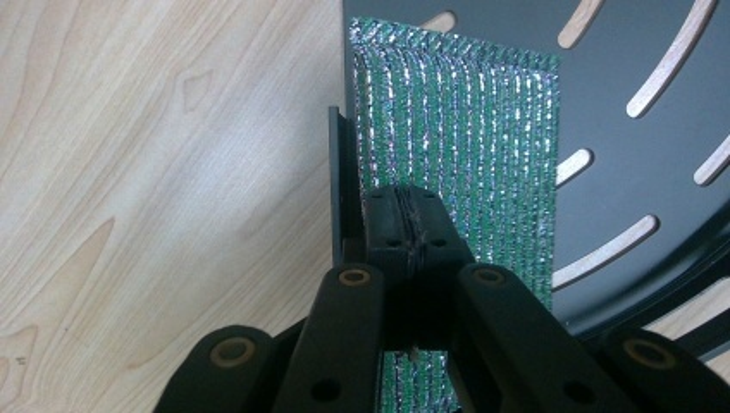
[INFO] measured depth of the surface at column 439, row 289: 8.2 cm
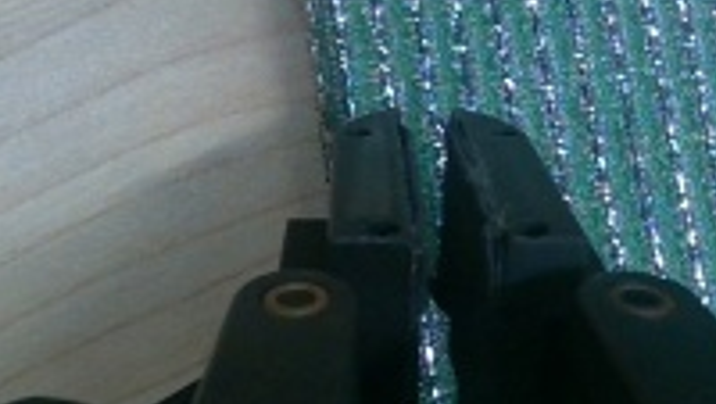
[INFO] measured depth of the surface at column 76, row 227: 12.6 cm
